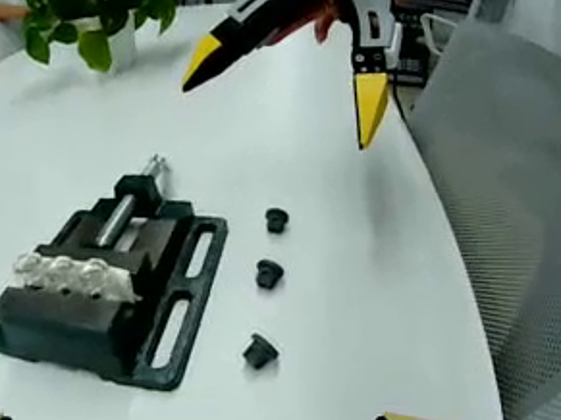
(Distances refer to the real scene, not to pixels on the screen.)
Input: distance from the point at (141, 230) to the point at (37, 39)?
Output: around 58.0 cm
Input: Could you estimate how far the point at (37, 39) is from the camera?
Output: around 60.8 cm
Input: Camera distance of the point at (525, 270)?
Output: around 26.1 cm
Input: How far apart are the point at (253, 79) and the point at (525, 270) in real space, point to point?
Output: around 54.2 cm
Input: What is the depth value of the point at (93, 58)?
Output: around 66.5 cm
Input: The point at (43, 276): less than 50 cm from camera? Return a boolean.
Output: true
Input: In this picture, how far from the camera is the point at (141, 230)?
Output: around 27.4 cm
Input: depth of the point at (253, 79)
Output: around 67.9 cm
